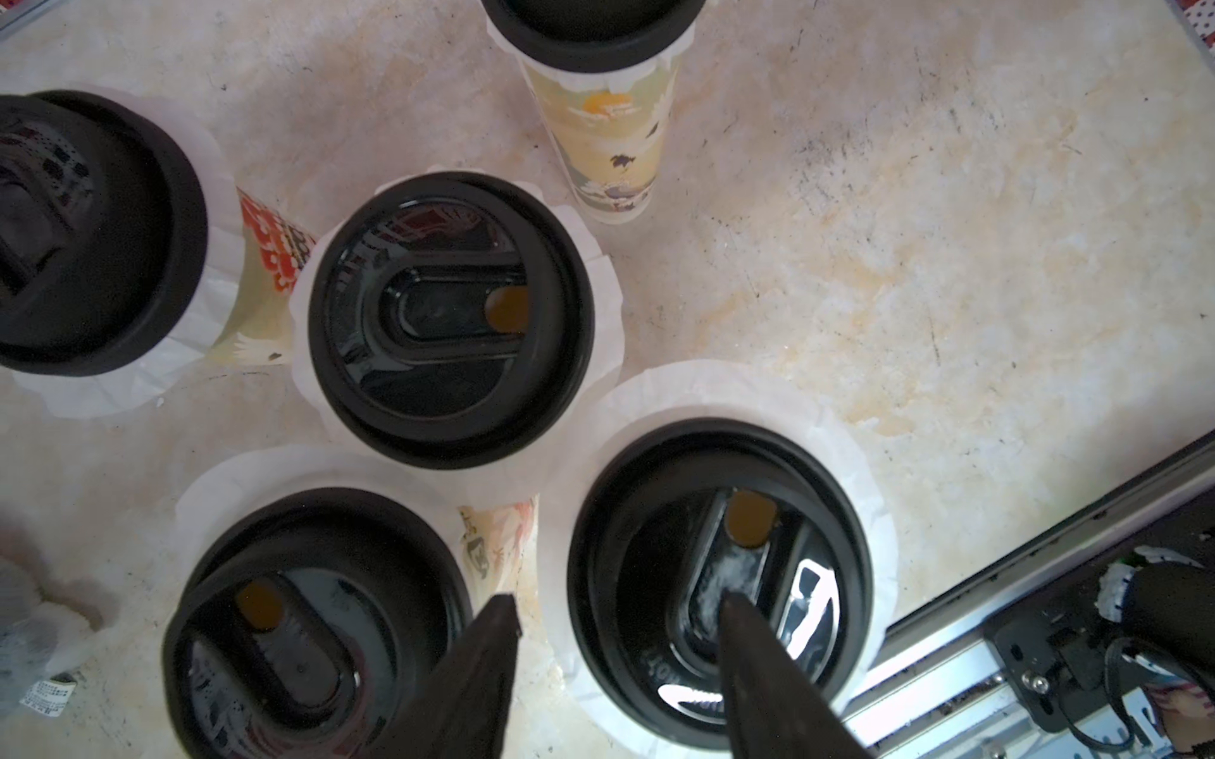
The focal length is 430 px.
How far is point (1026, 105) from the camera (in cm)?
31.2
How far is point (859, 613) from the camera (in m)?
0.12
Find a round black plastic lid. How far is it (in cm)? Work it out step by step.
Position in the image: (715, 510)
Edges: (578, 643), (853, 512)
Apparent size = √((853 - 578)² + (643 - 512)²) = 305 px
Physical size ≈ 8.7 cm
Depth = focal length · physical size / apparent size = 430 · 8.7 / 305 = 12.3 cm
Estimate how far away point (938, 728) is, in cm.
28.7
